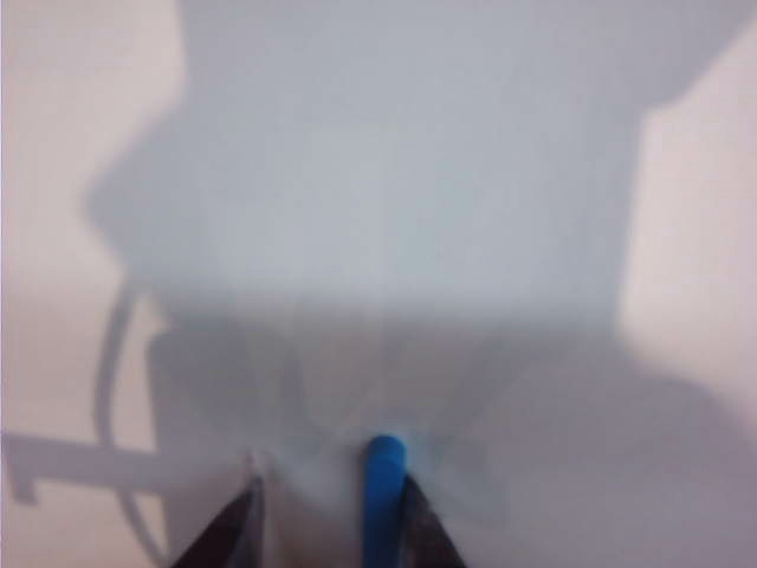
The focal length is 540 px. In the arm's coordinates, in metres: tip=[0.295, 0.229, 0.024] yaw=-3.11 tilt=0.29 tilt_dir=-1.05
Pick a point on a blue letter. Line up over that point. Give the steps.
Blue letter: at (383, 502)
Going straight down, the gripper lands at: (335, 491)
Error right in the image: about 0.010 m
Error up in the image: about 0.006 m, ignoring height (the point only appears below the landing spot because of the viewpoint)
Image right, in the arm's axes = (cos(yaw), sin(yaw)) = (cos(-3.11), sin(-3.11)) = (-1.000, -0.032)
Image up, in the arm's axes = (-sin(yaw), cos(yaw)) = (0.032, -1.000)
Move = error right * image right + error up * image up = 0.010 * (-1.000, -0.032) + 0.006 * (0.032, -1.000) = (-0.010, -0.006) m
Target = tip + move = (0.295, 0.229) + (-0.010, -0.006) = (0.285, 0.223) m
Distance to move = sqrt((-0.010)^2 + (-0.006)^2) = 0.012 m
Lined up before the move (within 0.02 m)? 0.012 < 0.02, so yes
